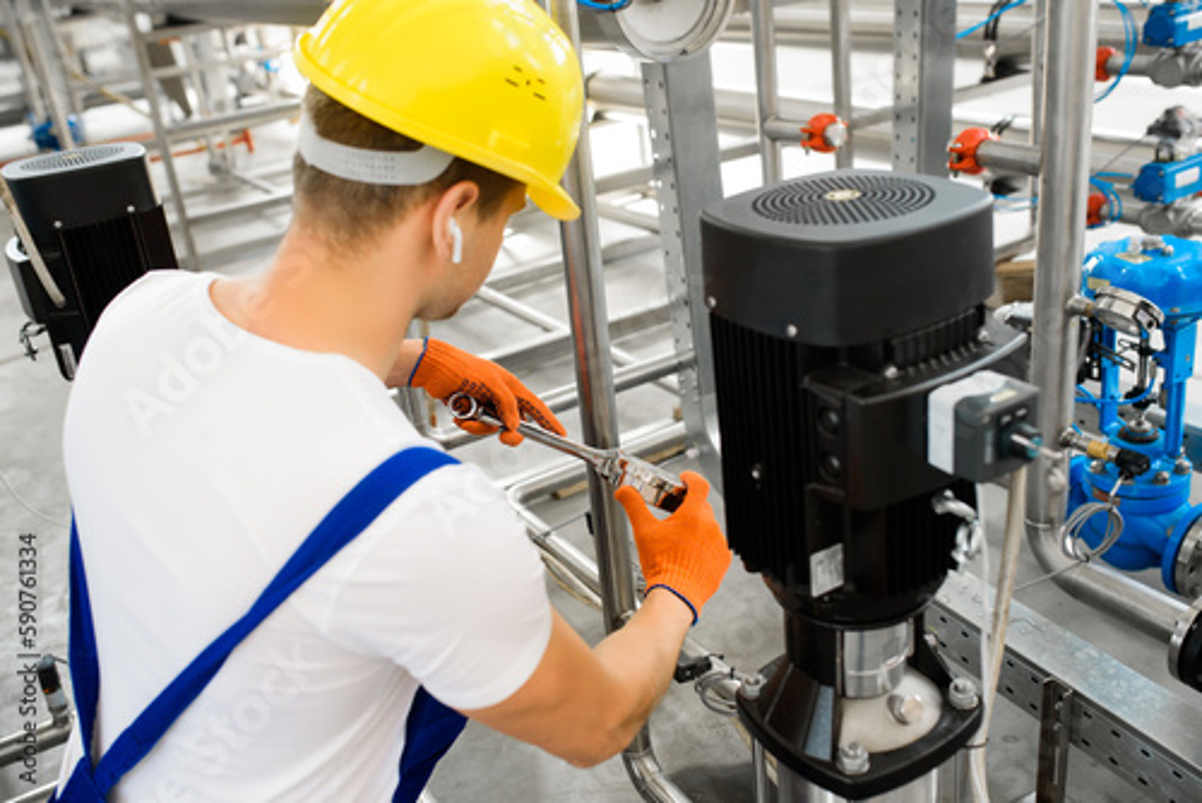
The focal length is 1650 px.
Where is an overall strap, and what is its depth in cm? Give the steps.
Position in the image: (82, 647)
Opposite edges: (73, 515), (90, 765)
Size in the image = √((90 - 73)² + (765 - 515)²) = 251 px
Physical size ≈ 23.1 cm
Depth = focal length · physical size / size in the image = 1650 · 23.1 / 251 = 151.9 cm
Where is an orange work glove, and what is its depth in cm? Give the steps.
Position in the image: (681, 544)
Opposite edges: (628, 486), (700, 616)
Size in the image = √((700 - 628)² + (616 - 486)²) = 149 px
Physical size ≈ 14.3 cm
Depth = focal length · physical size / size in the image = 1650 · 14.3 / 149 = 158.4 cm
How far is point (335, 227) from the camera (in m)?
1.345
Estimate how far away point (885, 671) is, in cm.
144.4
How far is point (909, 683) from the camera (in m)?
1.470
